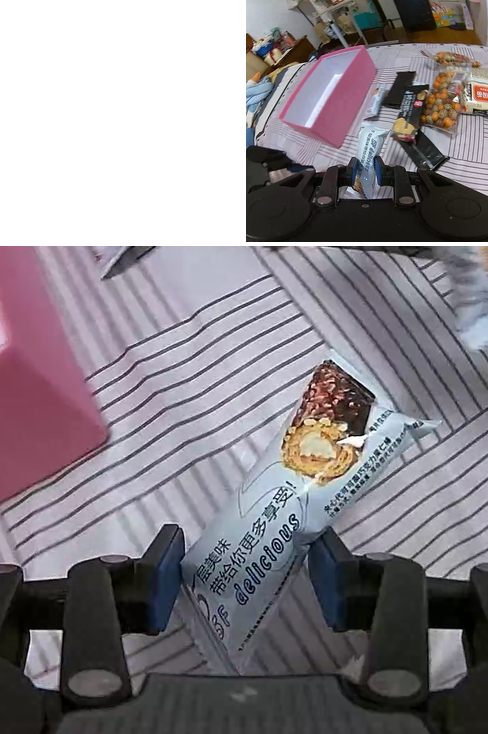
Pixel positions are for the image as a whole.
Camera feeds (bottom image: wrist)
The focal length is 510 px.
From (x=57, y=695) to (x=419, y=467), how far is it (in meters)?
0.204

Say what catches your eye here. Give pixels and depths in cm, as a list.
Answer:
- striped cloth (208,322): 26.0 cm

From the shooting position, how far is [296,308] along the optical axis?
25.8cm

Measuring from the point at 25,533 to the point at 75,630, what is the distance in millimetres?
187

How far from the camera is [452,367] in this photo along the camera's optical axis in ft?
0.789

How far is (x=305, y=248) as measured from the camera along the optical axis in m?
0.264

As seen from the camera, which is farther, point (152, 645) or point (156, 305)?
point (156, 305)

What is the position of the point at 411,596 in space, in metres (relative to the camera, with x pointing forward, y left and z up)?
(0.089, -0.030, -0.020)

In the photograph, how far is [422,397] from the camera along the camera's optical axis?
0.239m

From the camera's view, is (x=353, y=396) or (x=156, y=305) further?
(x=156, y=305)

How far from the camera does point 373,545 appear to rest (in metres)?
0.229

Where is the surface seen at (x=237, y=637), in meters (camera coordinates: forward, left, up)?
(0.144, 0.002, -0.043)

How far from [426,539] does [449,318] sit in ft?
0.387

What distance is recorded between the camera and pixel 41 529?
244mm

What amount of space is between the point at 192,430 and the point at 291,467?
11.4 cm

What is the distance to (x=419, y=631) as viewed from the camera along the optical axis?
0.077 metres

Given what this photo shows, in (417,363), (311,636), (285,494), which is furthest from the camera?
(417,363)

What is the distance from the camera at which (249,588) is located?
14.2 centimetres
